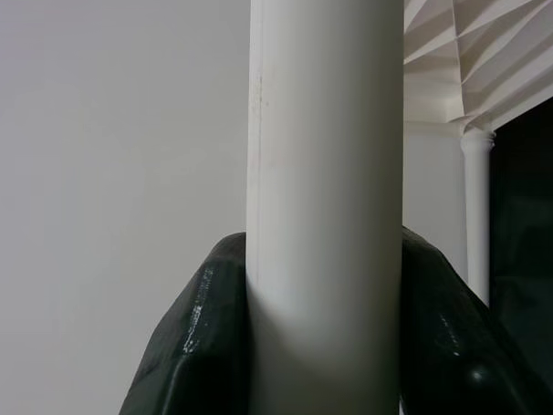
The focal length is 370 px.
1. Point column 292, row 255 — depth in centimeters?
6.5
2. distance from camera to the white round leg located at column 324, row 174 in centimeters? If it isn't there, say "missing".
6.5
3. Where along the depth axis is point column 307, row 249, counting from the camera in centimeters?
6.5
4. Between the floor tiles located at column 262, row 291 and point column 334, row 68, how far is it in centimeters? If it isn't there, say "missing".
missing
